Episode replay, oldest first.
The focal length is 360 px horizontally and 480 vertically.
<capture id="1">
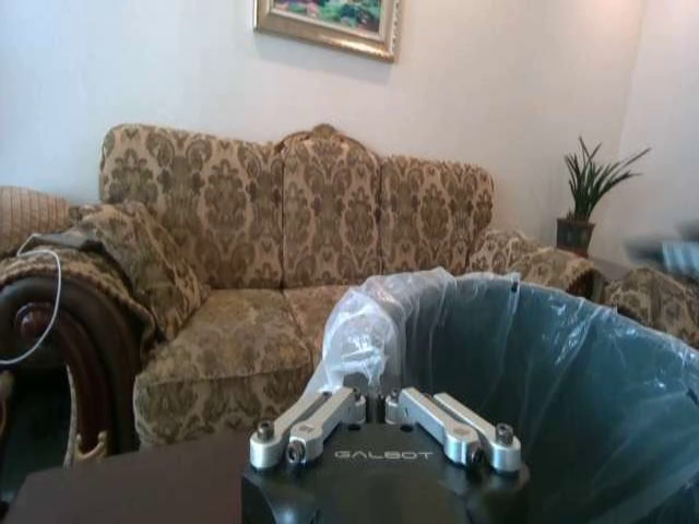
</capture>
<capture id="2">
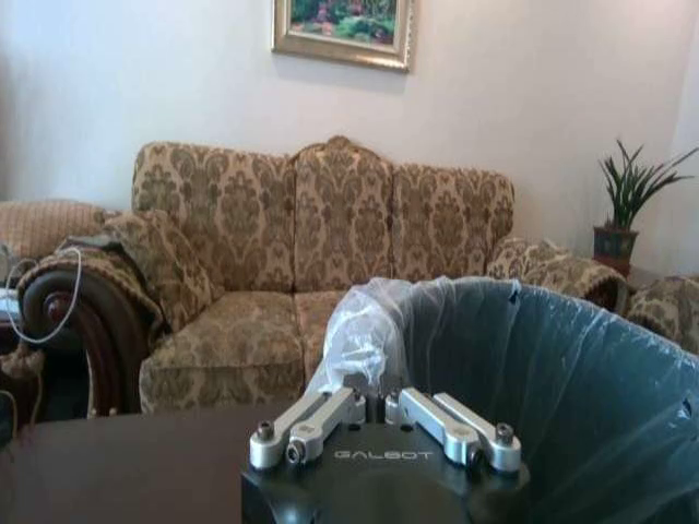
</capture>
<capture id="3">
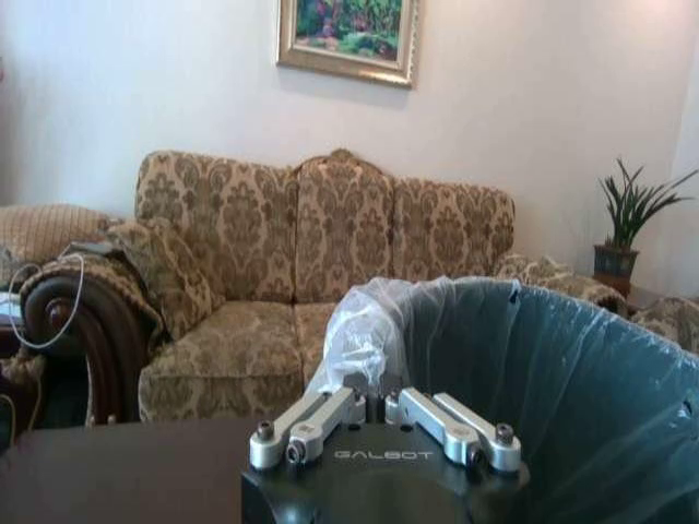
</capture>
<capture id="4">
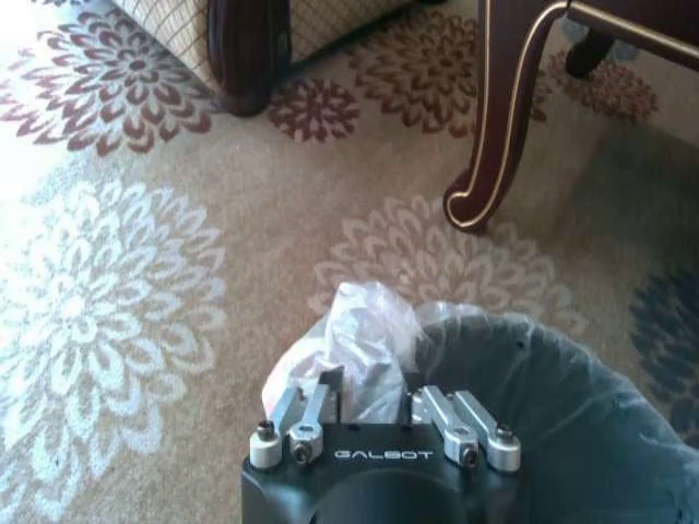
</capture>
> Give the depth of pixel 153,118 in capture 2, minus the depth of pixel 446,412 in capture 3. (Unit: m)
1.69 m
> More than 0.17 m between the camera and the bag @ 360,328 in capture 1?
yes
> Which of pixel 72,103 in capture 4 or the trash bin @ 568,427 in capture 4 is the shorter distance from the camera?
the trash bin @ 568,427 in capture 4
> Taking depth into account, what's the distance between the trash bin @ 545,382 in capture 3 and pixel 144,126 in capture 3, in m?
2.12 m
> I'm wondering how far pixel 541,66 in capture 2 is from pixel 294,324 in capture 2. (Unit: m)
2.12 m
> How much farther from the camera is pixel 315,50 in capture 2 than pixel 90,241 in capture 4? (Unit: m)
1.40 m
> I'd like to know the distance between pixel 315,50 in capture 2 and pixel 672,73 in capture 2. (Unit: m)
2.67 m
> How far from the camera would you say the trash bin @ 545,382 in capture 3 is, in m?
0.26 m
